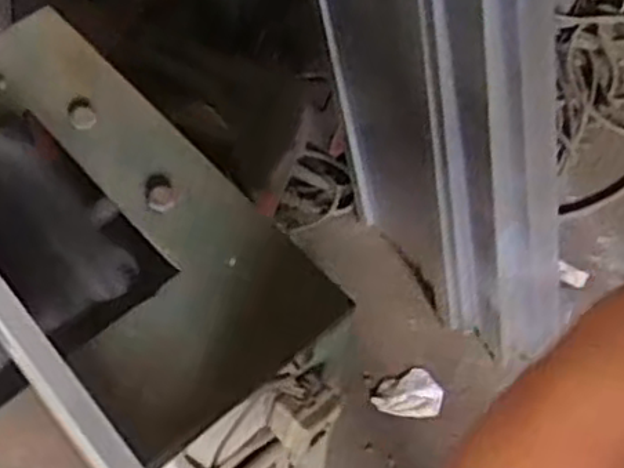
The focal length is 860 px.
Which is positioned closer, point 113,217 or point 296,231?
point 113,217

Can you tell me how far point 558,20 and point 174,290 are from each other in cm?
129.5

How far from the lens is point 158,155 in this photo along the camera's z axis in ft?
2.749

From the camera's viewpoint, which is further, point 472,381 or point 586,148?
point 586,148

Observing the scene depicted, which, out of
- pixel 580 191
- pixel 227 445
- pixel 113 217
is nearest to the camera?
pixel 113 217

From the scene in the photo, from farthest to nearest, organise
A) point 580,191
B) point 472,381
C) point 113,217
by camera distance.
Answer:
point 580,191 → point 472,381 → point 113,217

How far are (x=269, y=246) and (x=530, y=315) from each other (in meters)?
0.890

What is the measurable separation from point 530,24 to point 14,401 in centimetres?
136.1

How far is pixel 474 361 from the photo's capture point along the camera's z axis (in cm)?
152.4

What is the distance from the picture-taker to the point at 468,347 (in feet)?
5.042

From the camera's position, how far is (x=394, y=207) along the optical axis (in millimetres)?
1584

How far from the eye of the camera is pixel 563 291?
1.600 meters

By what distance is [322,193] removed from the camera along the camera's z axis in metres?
1.645

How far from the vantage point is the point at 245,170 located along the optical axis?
1.378m

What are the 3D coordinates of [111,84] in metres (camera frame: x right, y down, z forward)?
(-0.208, -0.154, 0.879)

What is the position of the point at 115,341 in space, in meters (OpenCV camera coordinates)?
(-0.171, 0.094, 0.741)

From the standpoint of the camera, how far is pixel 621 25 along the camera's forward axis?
1.826 m

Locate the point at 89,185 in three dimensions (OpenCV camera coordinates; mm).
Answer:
(-218, -47, 831)

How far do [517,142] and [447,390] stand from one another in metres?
0.498

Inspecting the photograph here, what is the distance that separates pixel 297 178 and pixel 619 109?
678mm

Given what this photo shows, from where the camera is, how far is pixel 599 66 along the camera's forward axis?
1799 mm

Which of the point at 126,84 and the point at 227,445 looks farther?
the point at 227,445

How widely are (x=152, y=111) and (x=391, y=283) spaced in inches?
31.24
